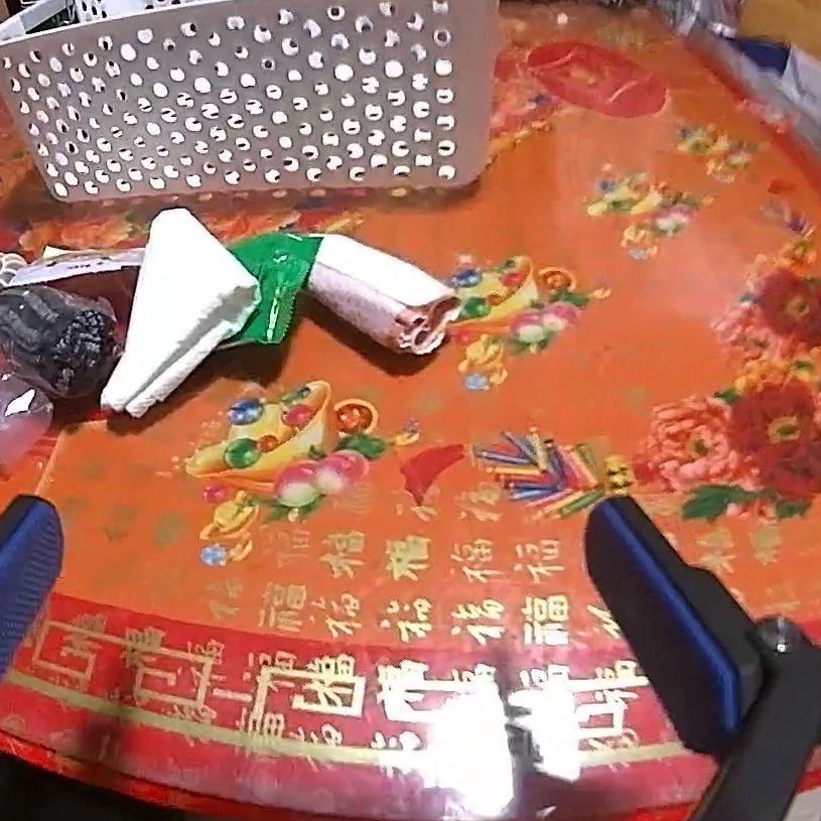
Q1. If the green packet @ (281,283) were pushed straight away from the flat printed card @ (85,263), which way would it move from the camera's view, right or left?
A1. Right

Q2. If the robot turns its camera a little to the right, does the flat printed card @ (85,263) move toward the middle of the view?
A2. No

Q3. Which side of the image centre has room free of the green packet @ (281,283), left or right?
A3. Right

